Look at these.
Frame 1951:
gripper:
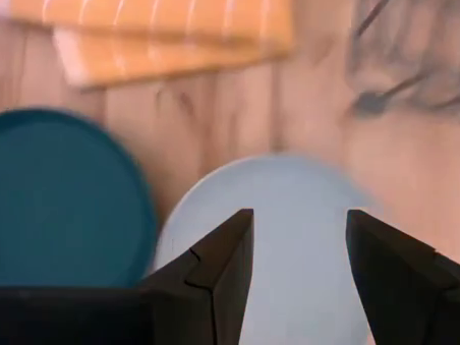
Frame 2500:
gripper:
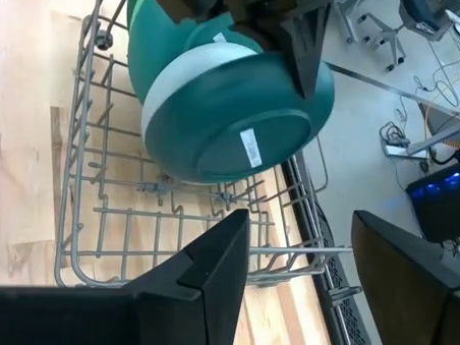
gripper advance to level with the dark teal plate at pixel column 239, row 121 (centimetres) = 16.9
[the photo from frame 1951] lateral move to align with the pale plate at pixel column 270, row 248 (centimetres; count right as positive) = -1.3
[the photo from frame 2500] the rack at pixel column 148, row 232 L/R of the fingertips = left
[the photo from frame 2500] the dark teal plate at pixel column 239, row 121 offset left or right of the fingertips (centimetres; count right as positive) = -3.8
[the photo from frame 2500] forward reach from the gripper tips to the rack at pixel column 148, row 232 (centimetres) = 25.7
